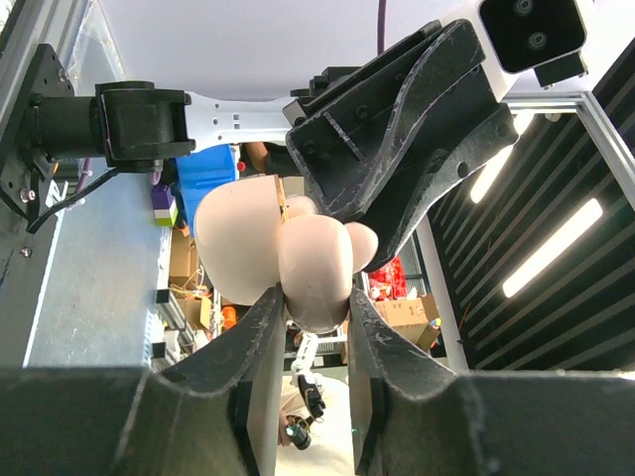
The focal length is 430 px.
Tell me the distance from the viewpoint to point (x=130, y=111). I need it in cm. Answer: 41.4
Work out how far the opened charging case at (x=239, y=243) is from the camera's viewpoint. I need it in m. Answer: 0.134
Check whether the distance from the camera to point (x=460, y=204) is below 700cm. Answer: Yep.
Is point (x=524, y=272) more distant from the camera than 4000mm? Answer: Nope.
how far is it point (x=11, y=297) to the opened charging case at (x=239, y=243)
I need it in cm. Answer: 35.8
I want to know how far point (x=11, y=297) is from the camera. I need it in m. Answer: 0.383
